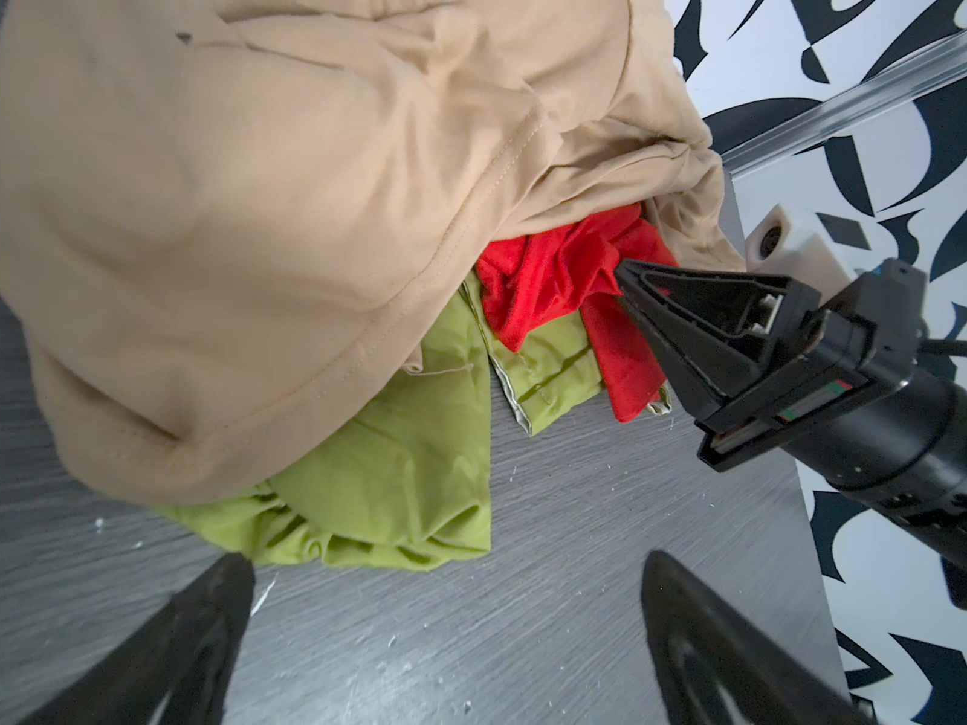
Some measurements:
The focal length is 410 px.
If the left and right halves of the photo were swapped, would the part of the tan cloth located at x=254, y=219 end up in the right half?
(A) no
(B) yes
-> (B)
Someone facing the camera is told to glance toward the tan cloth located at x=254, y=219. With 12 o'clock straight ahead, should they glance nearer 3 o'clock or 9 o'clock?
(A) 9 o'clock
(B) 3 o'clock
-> (B)
